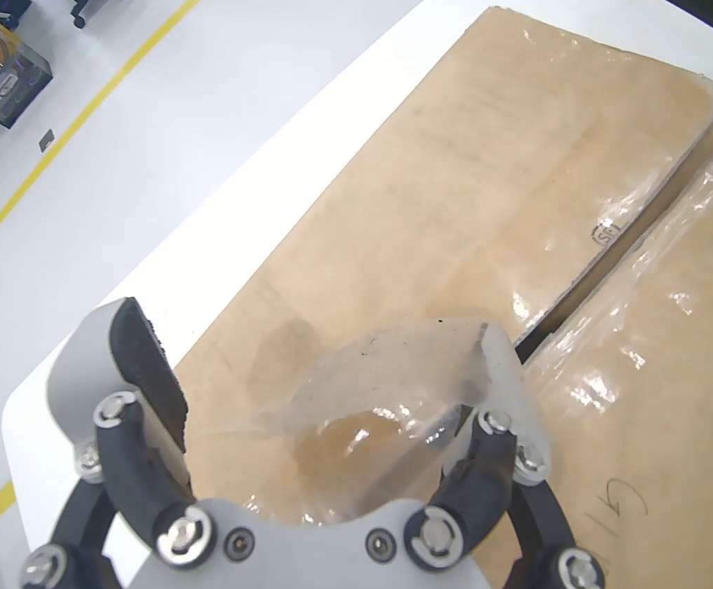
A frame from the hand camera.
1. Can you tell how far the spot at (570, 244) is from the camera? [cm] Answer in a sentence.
From the viewpoint of this photo, the spot at (570, 244) is 13.9 centimetres away.
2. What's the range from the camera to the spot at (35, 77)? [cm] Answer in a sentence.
The camera sees the spot at (35, 77) at a depth of 172.5 centimetres.
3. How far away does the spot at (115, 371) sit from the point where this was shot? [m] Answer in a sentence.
The camera is separated from the spot at (115, 371) by 0.074 metres.
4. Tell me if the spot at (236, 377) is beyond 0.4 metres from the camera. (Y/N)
N
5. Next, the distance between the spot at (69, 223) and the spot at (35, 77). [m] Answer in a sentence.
The straight-line distance between the spot at (69, 223) and the spot at (35, 77) is 1.194 metres.
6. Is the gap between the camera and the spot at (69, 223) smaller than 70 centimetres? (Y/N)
N
